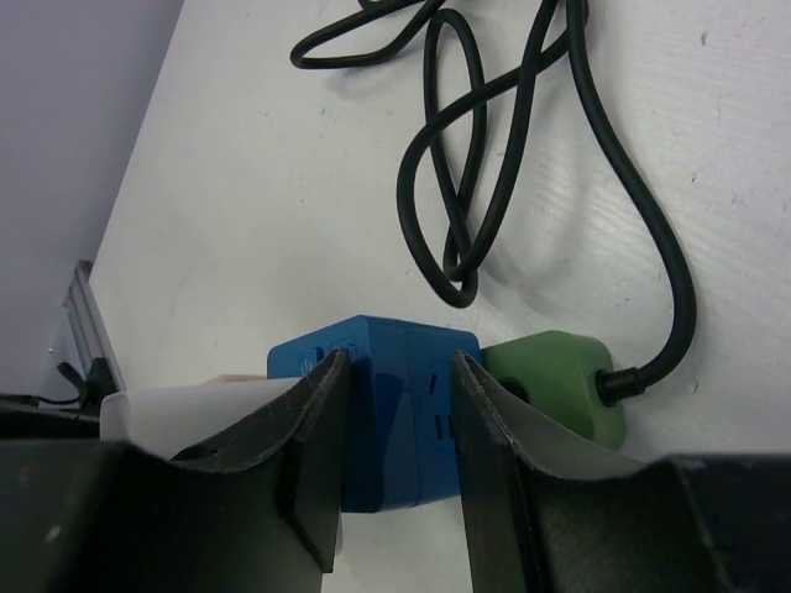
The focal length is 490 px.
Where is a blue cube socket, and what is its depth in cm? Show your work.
Pixel: (399, 441)
Endpoints: (356, 512), (379, 318)
Size in pixels = sqrt((379 - 356)^2 + (512 - 318)^2) = 195 px
True size ≈ 5.7 cm
Distance = focal length * true size / size in pixels = 490 * 5.7 / 195 = 14.3 cm
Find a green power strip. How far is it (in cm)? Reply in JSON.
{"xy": [550, 367], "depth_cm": 17.3}
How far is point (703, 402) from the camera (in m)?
0.16
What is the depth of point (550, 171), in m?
0.21
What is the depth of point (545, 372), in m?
0.17
